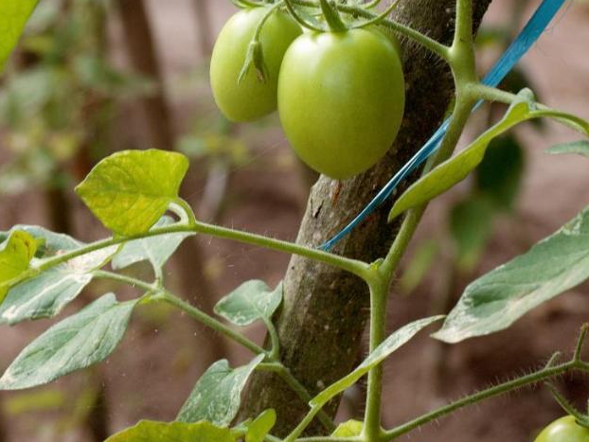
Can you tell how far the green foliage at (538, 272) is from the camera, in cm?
65.0
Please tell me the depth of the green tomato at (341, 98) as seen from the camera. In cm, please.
67.1
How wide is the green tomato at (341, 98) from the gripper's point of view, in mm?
46
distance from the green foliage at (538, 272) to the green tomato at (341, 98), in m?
0.094
